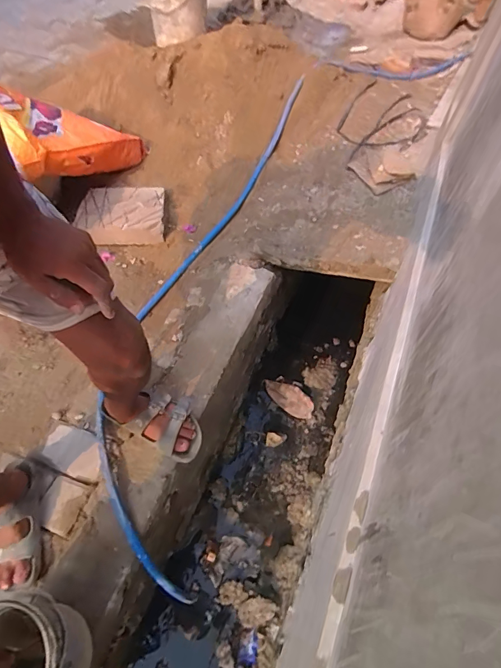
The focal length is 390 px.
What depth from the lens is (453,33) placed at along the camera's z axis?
6.447 feet

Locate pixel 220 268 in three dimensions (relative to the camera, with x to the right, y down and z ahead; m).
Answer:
(-0.090, -0.191, 1.191)

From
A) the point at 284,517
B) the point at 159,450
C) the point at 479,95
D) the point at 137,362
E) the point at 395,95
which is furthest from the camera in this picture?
the point at 395,95

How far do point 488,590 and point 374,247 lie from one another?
3.201 ft

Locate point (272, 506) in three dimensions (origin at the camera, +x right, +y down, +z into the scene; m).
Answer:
(0.066, 0.521, 1.147)

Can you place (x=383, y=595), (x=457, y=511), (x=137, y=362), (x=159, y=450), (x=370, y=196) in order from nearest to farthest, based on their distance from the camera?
(x=457, y=511), (x=383, y=595), (x=137, y=362), (x=159, y=450), (x=370, y=196)

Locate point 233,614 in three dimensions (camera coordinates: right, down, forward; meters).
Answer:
(-0.044, 0.722, 0.967)

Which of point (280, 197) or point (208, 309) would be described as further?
point (280, 197)

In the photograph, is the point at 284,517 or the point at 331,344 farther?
the point at 331,344

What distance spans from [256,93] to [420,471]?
143.1cm

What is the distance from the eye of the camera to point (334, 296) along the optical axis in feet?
4.855

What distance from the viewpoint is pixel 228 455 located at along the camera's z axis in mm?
1212

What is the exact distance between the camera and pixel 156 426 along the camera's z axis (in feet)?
2.805

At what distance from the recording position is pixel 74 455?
908 mm

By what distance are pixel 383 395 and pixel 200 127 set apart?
1.153 meters

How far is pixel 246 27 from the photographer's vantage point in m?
1.402

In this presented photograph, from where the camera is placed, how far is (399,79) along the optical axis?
1.672m

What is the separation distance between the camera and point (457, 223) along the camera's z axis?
0.692m

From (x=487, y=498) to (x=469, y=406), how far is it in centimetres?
10.2

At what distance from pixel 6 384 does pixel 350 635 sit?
0.956 metres

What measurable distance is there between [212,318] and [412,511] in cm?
76.0

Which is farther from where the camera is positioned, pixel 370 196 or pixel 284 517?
pixel 370 196

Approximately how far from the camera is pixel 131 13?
2160mm
